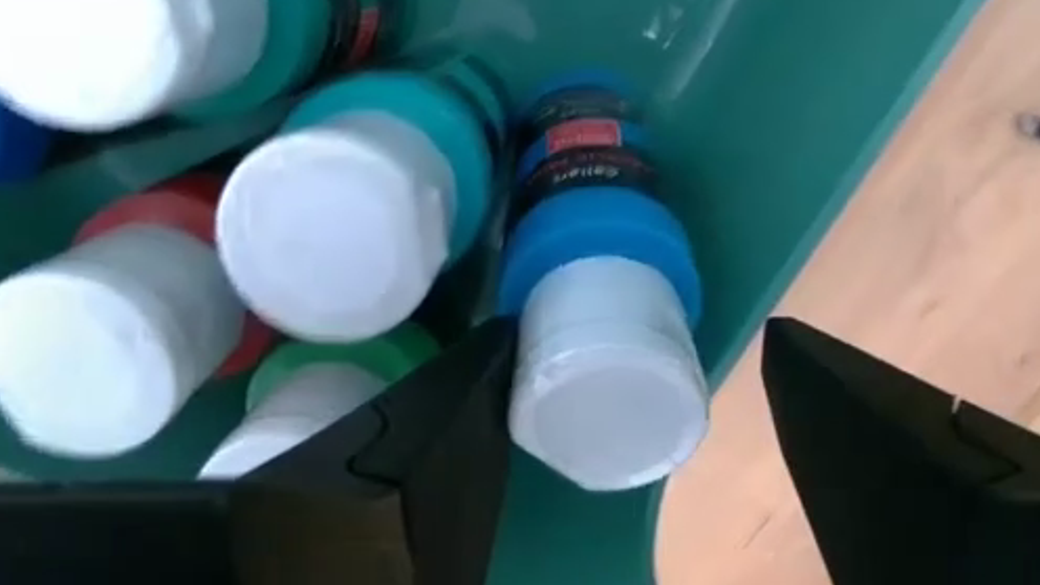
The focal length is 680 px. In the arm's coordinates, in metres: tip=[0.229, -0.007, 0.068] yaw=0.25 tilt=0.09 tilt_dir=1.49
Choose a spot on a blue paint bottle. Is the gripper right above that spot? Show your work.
Blue paint bottle: pixel (596, 305)
Spot straight below the gripper: (646, 352)
Gap right in the picture ≈ -0.009 m
Gap up in the picture ≈ 0.016 m
Picture right, in the arm's axes = (cos(yaw), sin(yaw)) = (cos(0.25), sin(0.25)) = (0.969, 0.247)
Picture up, in the arm's axes = (-sin(yaw), cos(yaw)) = (-0.247, 0.969)
Move = gap right × picture right + gap up × picture up = -0.009 × (0.969, 0.247) + 0.016 × (-0.247, 0.969) = (-0.013, 0.013) m
Target = tip + move = (0.229, -0.007) + (-0.013, 0.013) = (0.216, 0.006) m
Distance to move = √((-0.013)² + 0.013²) = 0.018 m
Lined up (within 0.02 m)? 0.018 < 0.02, so yes
